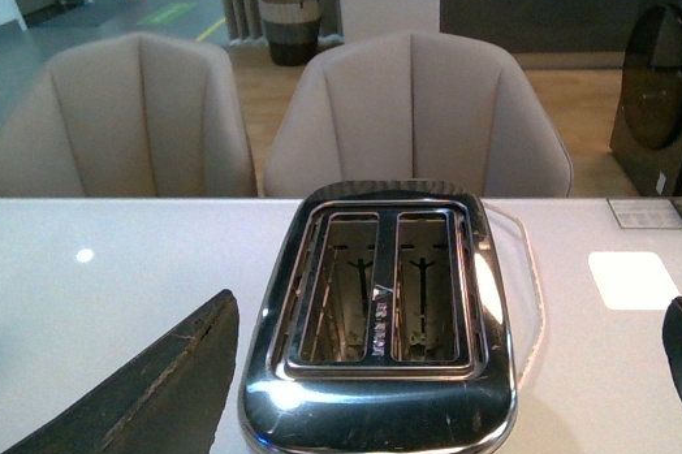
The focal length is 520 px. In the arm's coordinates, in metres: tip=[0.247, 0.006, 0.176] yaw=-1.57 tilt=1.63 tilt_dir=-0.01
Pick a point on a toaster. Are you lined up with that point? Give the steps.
Toaster: pixel (381, 398)
Where the gripper would land if lowered vertically: below the image
Gap right in the image ≈ -0.025 m
Gap up in the image ≈ 0.113 m
Image right, in the arm's axes = (cos(yaw), sin(yaw)) = (cos(-1.57), sin(-1.57)) = (0.001, -1.000)
Image up, in the arm's axes = (-sin(yaw), cos(yaw)) = (1.000, 0.001)
Move = gap right × image right + gap up × image up = -0.025 × (0.001, -1.000) + 0.113 × (1.000, 0.001) = (0.113, 0.025) m
New position = tip + move = (0.247, 0.006) + (0.113, 0.025) = (0.360, 0.031) m
Distance to move = √(0.113² + 0.025²) = 0.116 m
Lined up (within 0.02 m)? 0.116 ≥ 0.02, so no
